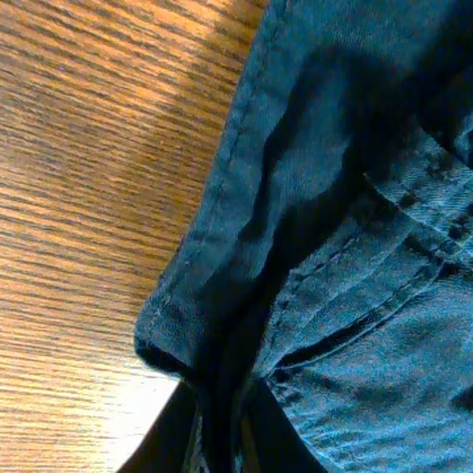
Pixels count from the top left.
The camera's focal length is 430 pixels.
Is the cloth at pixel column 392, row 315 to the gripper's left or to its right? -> right
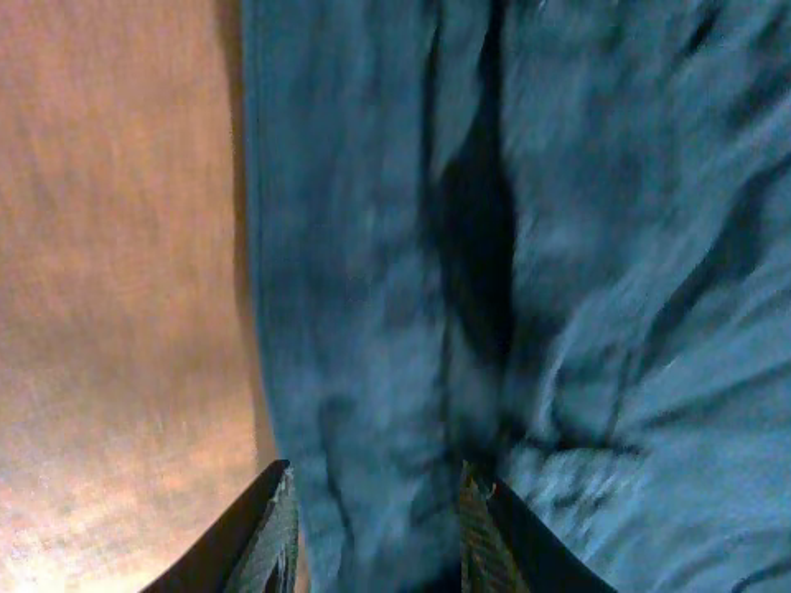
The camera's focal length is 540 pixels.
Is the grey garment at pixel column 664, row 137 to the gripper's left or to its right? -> right
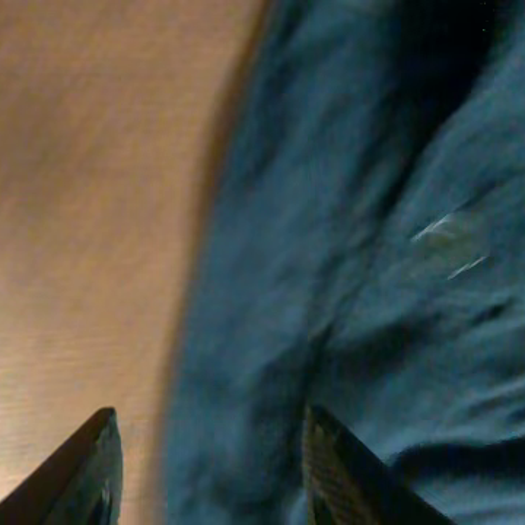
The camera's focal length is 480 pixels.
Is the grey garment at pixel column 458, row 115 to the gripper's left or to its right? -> right
